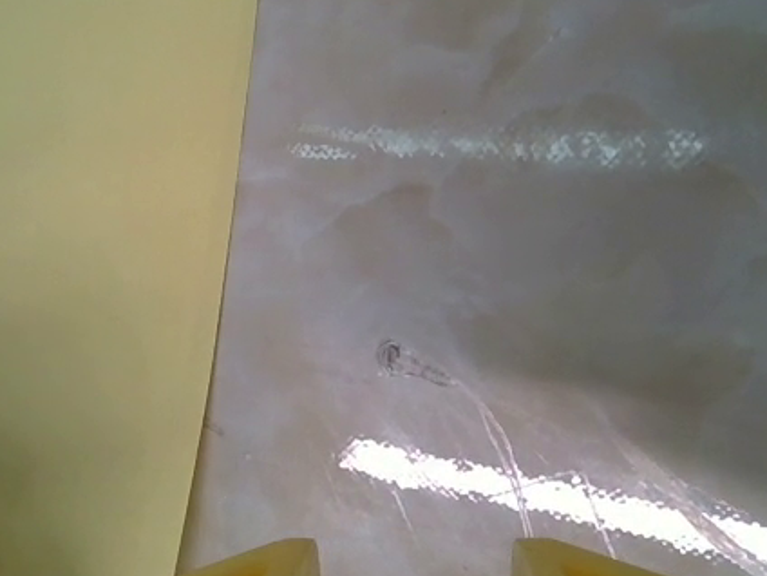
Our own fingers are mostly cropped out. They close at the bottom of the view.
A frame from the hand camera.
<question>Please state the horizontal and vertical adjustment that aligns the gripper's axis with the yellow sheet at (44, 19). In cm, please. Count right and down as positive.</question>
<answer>-7.1, -6.3</answer>
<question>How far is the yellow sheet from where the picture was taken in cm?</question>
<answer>13.5</answer>
